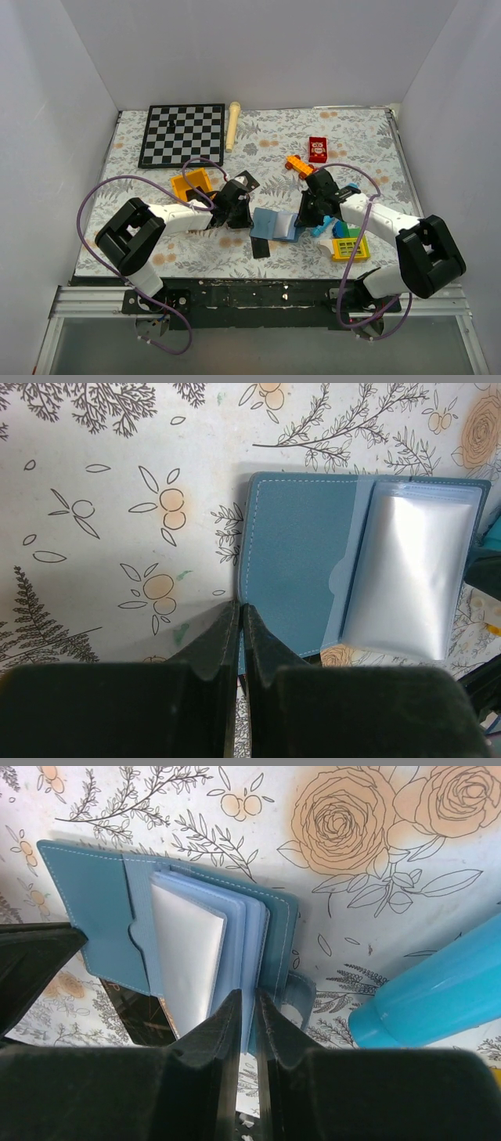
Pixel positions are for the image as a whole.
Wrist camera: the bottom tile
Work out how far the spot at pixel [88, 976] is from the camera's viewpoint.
The depth of the spot at pixel [88, 976] is 24.8 centimeters.

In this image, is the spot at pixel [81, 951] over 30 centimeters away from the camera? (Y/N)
N

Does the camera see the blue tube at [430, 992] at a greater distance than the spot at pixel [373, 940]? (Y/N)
N

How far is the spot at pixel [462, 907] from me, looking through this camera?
In this image, the depth of the spot at pixel [462, 907] is roughly 12.2 centimeters.

